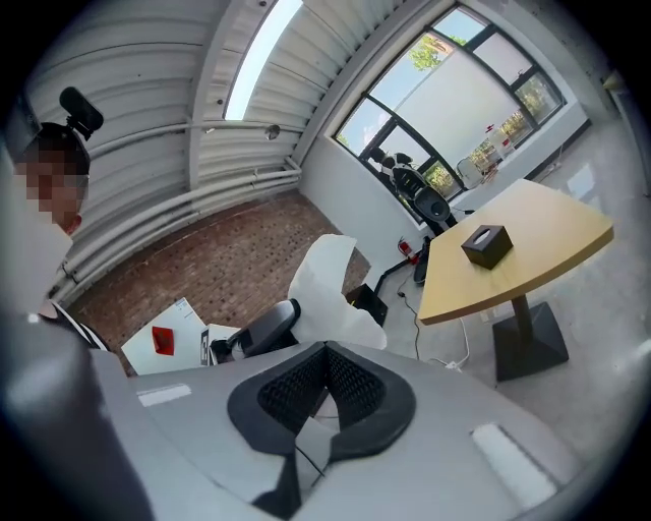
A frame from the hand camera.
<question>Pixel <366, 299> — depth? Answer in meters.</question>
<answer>The depth of pixel <366, 299> is 1.806 meters.</answer>
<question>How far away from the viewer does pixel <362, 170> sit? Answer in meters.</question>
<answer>From where the picture was taken, pixel <362, 170> is about 2.190 meters away.</answer>
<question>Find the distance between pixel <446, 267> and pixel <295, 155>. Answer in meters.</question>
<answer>The real-world distance between pixel <446, 267> and pixel <295, 155> is approximately 2.887 meters.</answer>
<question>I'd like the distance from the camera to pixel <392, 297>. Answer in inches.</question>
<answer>The camera sees pixel <392, 297> at a depth of 81.3 inches.</answer>
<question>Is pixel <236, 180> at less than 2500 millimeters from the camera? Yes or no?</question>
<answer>yes</answer>
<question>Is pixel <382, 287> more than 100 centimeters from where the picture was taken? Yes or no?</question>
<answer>yes</answer>
